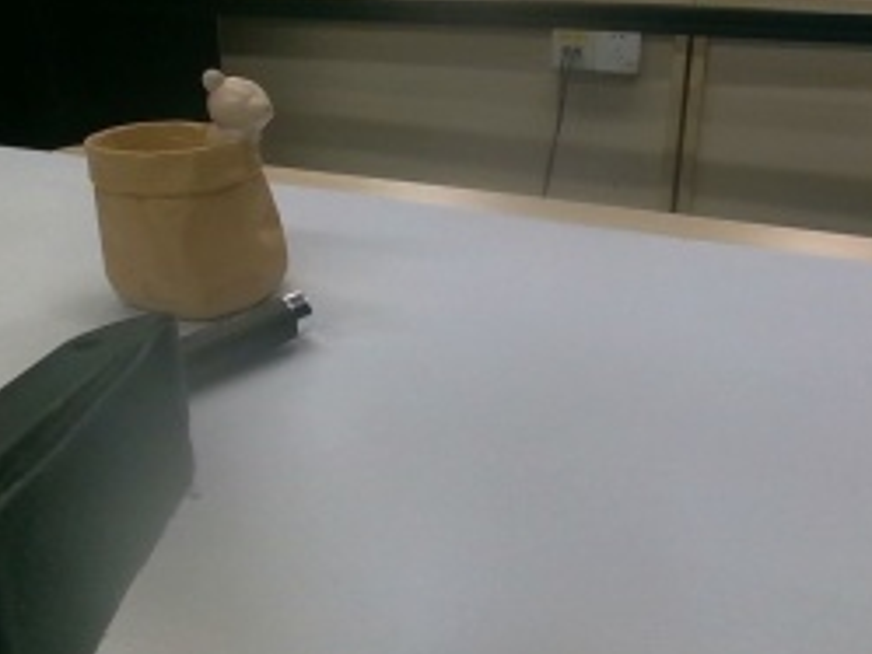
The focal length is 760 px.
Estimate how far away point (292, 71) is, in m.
1.750
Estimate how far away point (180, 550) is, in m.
0.217
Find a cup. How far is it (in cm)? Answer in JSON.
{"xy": [183, 204], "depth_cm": 32.4}
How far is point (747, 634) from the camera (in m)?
0.189
